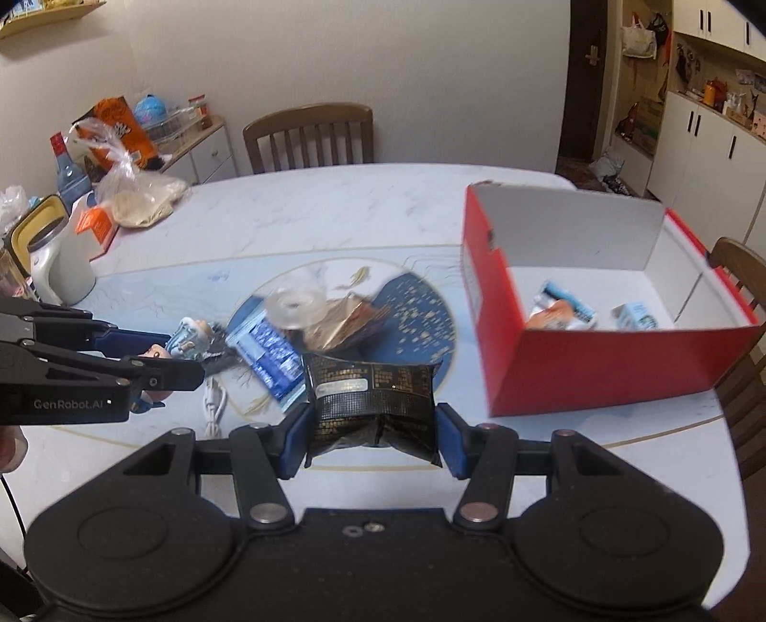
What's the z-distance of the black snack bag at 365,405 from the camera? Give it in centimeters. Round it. 12
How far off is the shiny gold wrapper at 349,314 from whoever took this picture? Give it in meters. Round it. 0.30
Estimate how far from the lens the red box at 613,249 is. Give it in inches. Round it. 14
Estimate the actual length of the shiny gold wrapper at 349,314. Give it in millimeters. 80
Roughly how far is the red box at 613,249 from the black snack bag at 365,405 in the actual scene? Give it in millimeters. 391
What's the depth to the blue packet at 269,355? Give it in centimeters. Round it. 30
